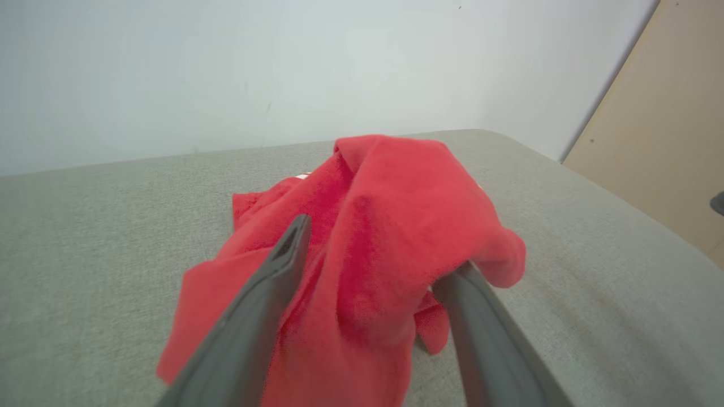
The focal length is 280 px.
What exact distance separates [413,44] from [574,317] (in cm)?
54.5

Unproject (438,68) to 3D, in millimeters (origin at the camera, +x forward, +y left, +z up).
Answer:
(607, -165, 329)

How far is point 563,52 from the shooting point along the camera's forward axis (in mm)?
765

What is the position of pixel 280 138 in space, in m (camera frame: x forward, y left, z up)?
(0.535, 0.162, 0.152)

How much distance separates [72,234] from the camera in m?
0.19

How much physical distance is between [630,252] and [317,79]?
21.33 inches

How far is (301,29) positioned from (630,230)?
58.2cm

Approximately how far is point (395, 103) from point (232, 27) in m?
0.34

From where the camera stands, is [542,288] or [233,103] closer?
[542,288]

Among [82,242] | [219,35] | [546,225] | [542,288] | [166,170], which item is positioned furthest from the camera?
[219,35]

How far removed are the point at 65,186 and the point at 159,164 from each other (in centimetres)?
8.2

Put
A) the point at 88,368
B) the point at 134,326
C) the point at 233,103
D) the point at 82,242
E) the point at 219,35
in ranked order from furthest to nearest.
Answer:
1. the point at 233,103
2. the point at 219,35
3. the point at 82,242
4. the point at 134,326
5. the point at 88,368

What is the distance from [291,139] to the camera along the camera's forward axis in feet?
1.79

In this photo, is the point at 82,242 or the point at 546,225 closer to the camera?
the point at 82,242

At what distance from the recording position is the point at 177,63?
0.39 metres

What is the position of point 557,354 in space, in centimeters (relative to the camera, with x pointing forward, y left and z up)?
(20.0, -14.5, -10.5)

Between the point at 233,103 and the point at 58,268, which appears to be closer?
the point at 58,268

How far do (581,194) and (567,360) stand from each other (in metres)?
0.34

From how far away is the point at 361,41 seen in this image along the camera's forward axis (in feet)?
1.64

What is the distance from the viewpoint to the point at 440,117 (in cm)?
69.1

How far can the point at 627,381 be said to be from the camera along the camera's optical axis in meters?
0.20

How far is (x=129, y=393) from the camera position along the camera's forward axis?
0.415ft

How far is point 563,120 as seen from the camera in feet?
3.16
